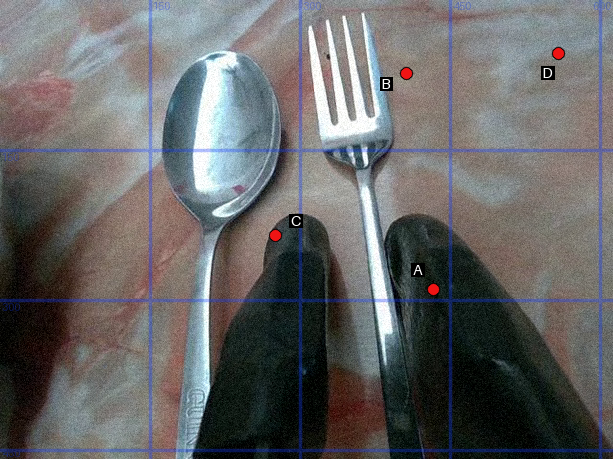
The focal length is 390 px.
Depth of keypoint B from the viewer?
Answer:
12.9 cm.
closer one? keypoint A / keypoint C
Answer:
Keypoint A.
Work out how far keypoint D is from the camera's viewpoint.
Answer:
11.9 cm.
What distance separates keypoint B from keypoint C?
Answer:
7.1 cm.
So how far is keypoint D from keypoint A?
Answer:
9.9 cm.
